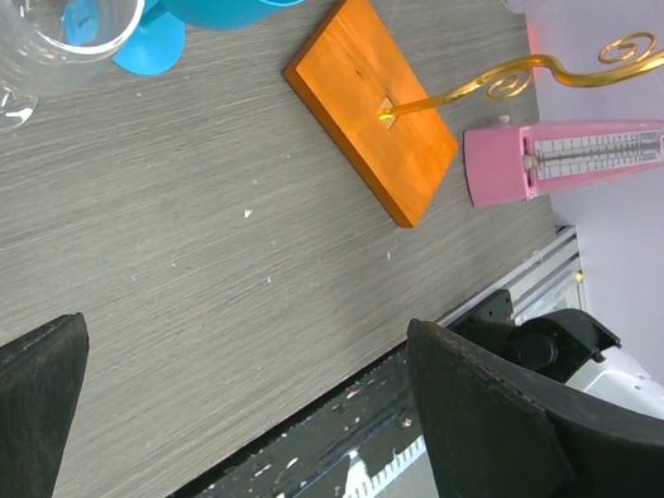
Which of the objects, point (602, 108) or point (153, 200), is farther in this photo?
point (602, 108)

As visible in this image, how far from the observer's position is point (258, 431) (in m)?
0.48

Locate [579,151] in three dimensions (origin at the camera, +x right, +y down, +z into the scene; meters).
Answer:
(0.258, -0.103, 0.619)

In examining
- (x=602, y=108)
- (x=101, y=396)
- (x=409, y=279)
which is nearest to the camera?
(x=101, y=396)

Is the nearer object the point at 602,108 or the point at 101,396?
the point at 101,396

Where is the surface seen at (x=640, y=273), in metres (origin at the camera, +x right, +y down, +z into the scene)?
(0.427, 0.035, 0.830)

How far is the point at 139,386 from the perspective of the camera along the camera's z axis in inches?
15.60

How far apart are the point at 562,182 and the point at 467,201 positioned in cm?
10.2

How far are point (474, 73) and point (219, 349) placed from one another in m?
0.47

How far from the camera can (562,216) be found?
2.809ft

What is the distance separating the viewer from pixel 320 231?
0.52m

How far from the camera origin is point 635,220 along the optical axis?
2.654 feet

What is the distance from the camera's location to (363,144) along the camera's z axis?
0.53 m

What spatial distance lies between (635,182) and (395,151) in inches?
16.06

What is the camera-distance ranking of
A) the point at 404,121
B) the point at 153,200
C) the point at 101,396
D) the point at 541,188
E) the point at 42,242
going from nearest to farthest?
the point at 42,242, the point at 101,396, the point at 153,200, the point at 404,121, the point at 541,188

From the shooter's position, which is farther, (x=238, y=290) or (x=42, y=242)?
(x=238, y=290)

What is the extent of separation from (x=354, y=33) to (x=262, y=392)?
34.1 centimetres

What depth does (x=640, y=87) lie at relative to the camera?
2.436 ft

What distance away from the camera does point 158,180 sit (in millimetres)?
405

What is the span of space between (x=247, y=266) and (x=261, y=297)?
0.03 metres

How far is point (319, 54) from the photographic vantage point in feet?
1.61

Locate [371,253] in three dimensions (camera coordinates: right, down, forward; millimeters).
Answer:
(38, 5, 571)

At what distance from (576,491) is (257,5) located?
0.859 feet
